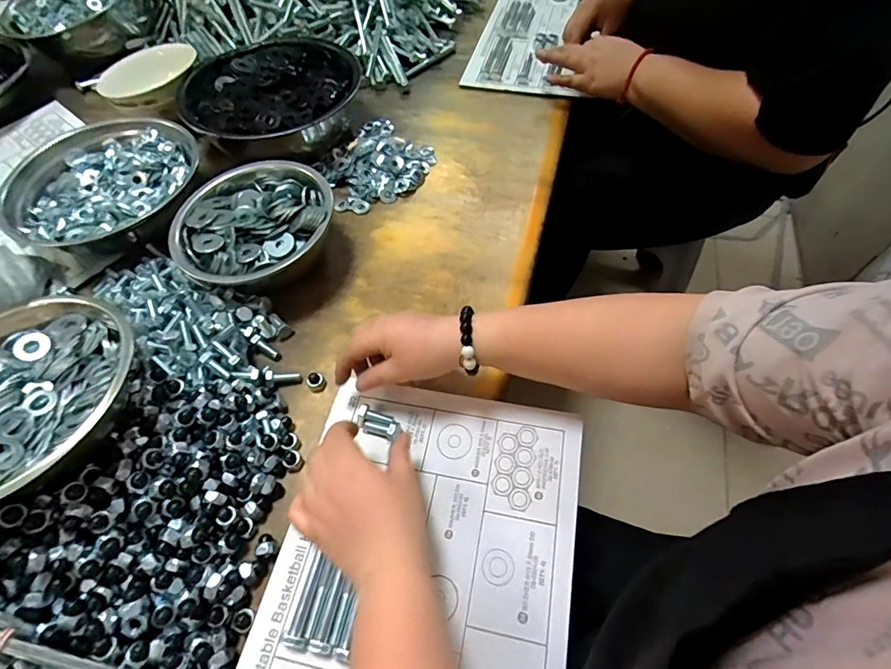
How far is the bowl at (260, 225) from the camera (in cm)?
50.5
